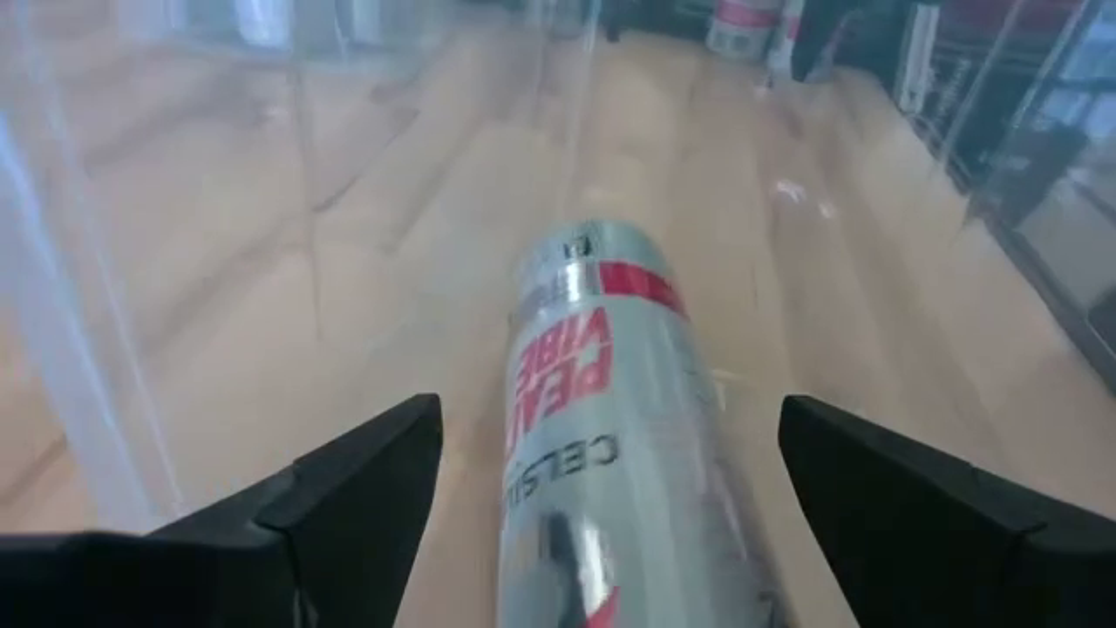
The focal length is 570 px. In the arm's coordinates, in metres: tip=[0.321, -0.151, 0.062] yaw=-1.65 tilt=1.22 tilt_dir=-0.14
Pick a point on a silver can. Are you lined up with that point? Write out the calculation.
Silver can: at (585, 435)
Spot straight below the gripper: (610, 431)
Error right in the picture ≈ -0.005 m
Error up in the picture ≈ 0.000 m
Picture right, in the arm's axes = (cos(yaw), sin(yaw)) = (cos(-1.65), sin(-1.65)) = (-0.079, -0.997)
Picture up, in the arm's axes = (-sin(yaw), cos(yaw)) = (0.997, -0.079)
Move = error right * picture right + error up * picture up = -0.005 * (-0.079, -0.997) + 0.000 * (0.997, -0.079) = (0.000, 0.005) m
New position = tip + move = (0.321, -0.151) + (0.000, 0.005) = (0.321, -0.146) m
Distance to move = sqrt(0.000^2 + 0.005^2) = 0.005 m
Lined up (within 0.02 m)? 0.005 < 0.02, so yes
